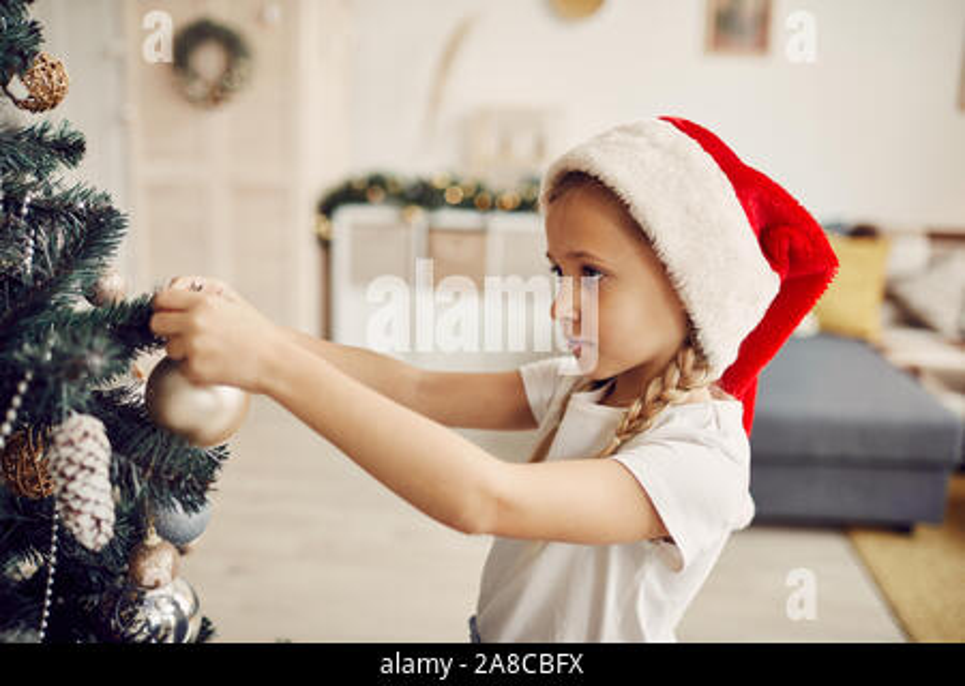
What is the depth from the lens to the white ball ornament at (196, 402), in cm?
47.1
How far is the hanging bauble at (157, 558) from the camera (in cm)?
59.5
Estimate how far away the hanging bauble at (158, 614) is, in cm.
60.1
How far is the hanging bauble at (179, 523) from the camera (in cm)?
62.8
